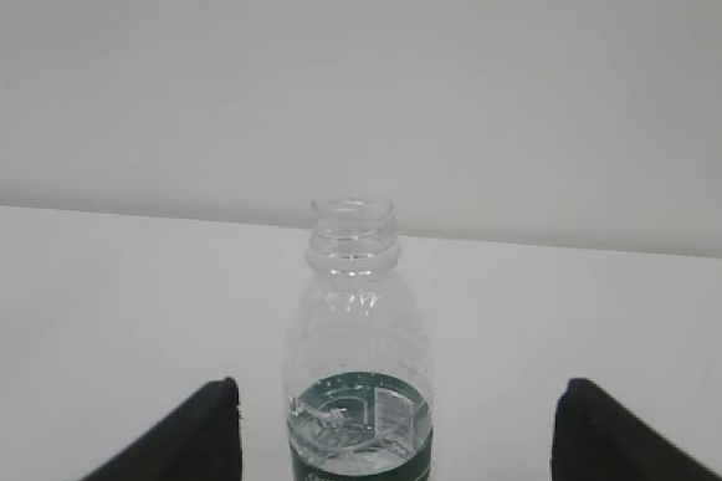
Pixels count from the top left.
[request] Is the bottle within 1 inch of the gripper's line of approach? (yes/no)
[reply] no
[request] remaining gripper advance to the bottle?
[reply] 3.7 inches
